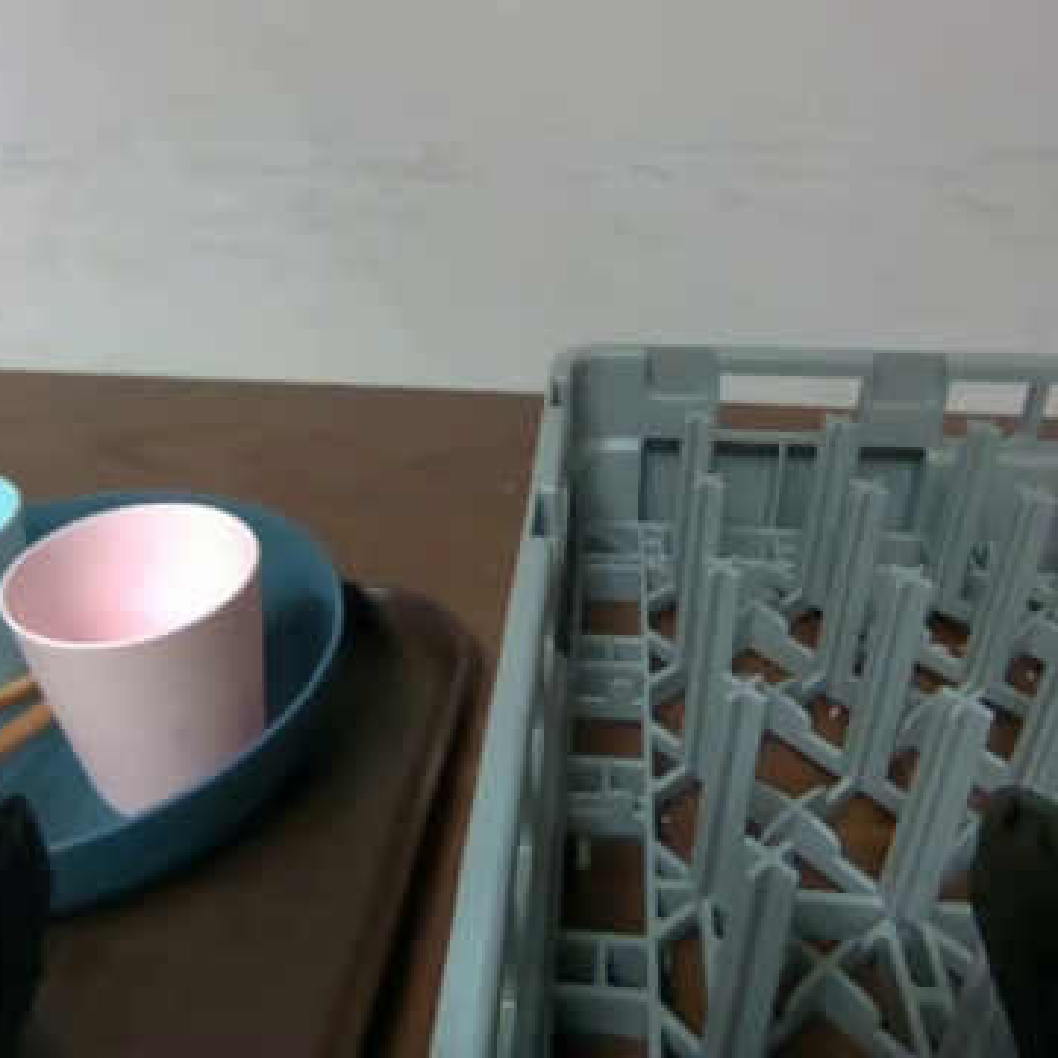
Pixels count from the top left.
To fit around the pinkish-white cup, the fingers should spread 6.6 centimetres.
The depth of the pinkish-white cup is 31.2 centimetres.
